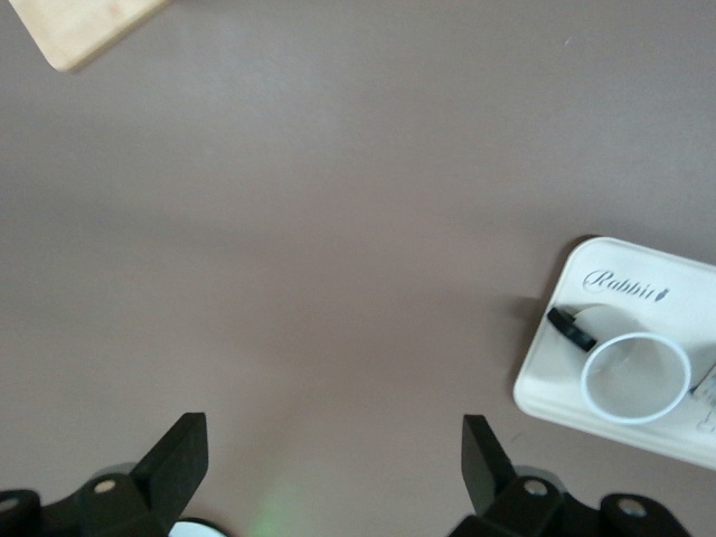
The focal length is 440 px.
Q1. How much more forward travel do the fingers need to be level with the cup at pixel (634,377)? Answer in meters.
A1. 0.289 meters.

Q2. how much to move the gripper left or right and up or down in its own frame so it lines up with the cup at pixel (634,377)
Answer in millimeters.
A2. Right 301 millimeters / down 75 millimeters.

